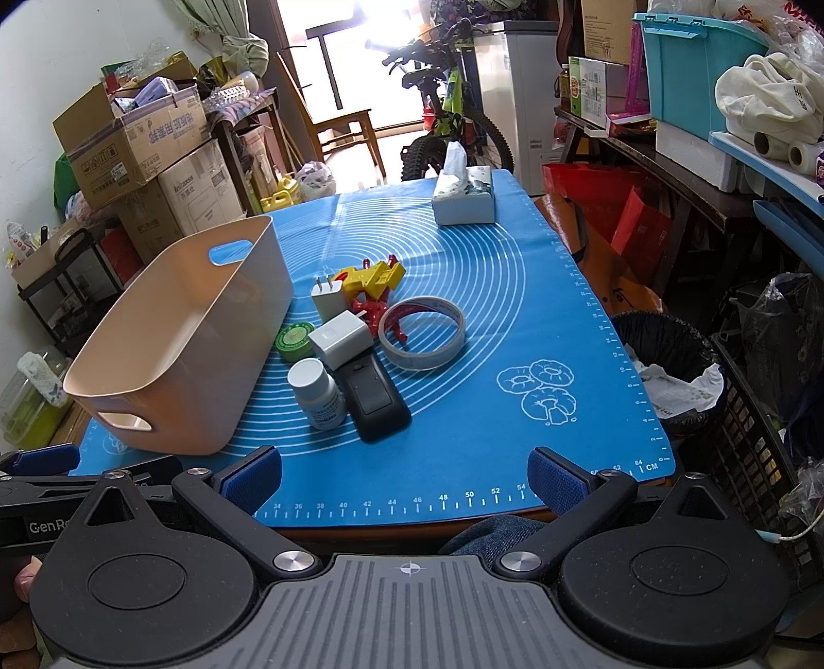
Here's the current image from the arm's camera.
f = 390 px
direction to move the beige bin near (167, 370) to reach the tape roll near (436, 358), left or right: right
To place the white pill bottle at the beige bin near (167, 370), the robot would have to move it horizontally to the left in the image.
